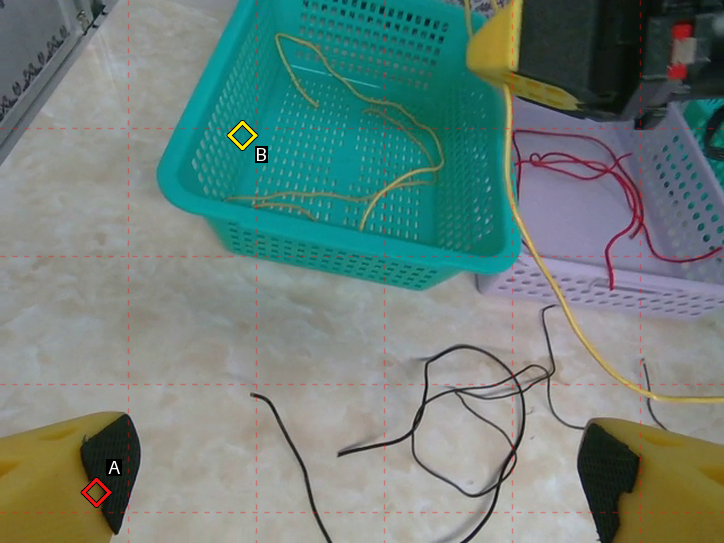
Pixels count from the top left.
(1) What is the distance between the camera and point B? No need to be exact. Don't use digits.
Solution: four hundred twenty millimetres
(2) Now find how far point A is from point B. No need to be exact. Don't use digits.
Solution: three hundred eighty-four millimetres
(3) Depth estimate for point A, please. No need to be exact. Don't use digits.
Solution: eighty-two millimetres
